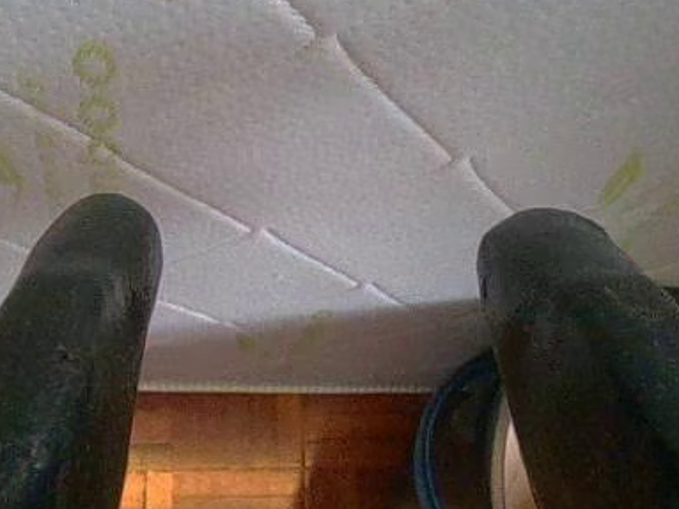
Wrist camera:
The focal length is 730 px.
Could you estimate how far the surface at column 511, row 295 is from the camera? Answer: about 9.6 cm
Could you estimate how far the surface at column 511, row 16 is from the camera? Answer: about 21.7 cm
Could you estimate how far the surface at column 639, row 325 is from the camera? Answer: about 7.4 cm
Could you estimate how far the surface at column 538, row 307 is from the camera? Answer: about 8.8 cm
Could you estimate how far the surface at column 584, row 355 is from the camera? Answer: about 7.7 cm
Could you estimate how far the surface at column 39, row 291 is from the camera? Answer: about 7.1 cm
